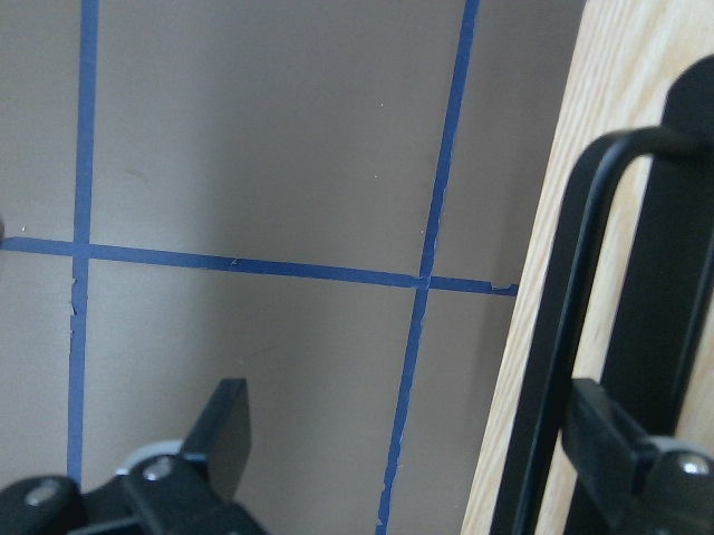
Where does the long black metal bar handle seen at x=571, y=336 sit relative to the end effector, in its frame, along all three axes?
right by 1.6 in, then up by 1.0 in, then back by 0.9 in
